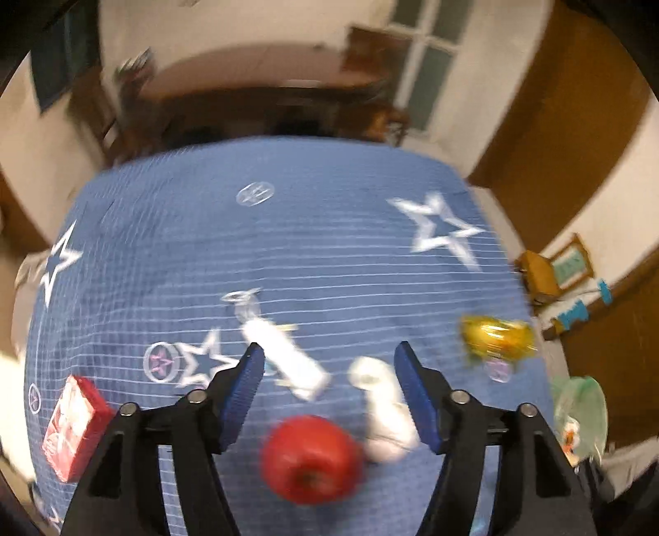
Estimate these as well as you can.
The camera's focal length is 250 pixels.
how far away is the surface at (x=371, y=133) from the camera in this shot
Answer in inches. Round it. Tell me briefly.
The distance from the camera to the surface at (x=371, y=133) is 39 in.
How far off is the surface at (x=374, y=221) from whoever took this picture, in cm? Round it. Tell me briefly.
Relative to the camera, the surface at (x=374, y=221) sits at a depth of 32 cm.
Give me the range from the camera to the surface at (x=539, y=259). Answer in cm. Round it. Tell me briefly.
From the lens, the surface at (x=539, y=259) is about 99 cm away.
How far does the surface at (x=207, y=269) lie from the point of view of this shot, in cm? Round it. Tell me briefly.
The surface at (x=207, y=269) appears at a camera distance of 25 cm.
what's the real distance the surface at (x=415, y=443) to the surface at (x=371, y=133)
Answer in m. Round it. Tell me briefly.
The straight-line distance between the surface at (x=415, y=443) and the surface at (x=371, y=133) is 1.15 m.
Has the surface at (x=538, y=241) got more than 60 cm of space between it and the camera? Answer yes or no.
Yes.
